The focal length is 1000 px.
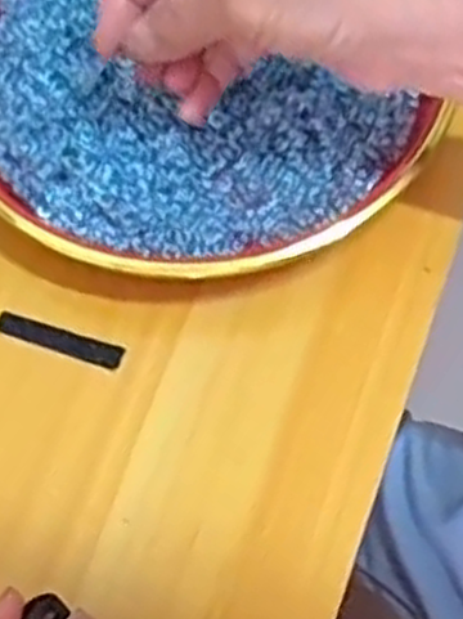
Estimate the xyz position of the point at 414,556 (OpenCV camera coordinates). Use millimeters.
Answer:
(111, 149, 589)

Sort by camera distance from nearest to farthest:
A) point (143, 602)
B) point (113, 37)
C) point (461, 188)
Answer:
point (143, 602) < point (113, 37) < point (461, 188)

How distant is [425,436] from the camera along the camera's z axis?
0.623 meters

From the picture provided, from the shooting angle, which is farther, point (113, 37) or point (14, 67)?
point (14, 67)

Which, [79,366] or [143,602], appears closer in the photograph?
[143,602]

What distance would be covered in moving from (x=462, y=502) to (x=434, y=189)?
224 mm

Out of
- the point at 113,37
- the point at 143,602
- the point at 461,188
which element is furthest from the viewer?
the point at 461,188

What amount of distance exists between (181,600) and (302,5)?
20.9 cm

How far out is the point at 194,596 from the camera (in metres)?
0.356

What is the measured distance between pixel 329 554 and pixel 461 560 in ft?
0.766

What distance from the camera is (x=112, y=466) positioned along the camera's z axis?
0.388 m

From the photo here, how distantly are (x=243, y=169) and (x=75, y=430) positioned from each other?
127 millimetres

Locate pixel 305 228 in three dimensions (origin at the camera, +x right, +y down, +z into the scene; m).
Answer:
(0.030, -0.032, 0.416)

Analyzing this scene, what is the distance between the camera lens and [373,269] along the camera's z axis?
16.47 inches

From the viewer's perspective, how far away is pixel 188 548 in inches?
14.35

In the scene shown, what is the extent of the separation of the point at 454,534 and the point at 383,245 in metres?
0.229

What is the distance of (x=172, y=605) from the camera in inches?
13.97

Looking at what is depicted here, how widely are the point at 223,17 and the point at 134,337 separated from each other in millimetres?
129

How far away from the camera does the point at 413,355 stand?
0.405 meters

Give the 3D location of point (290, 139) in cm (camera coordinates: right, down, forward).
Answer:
(2.5, -6.9, 42.7)

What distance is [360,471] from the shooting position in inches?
14.95

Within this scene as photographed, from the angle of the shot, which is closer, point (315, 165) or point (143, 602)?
point (143, 602)

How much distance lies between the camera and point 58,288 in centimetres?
42.4
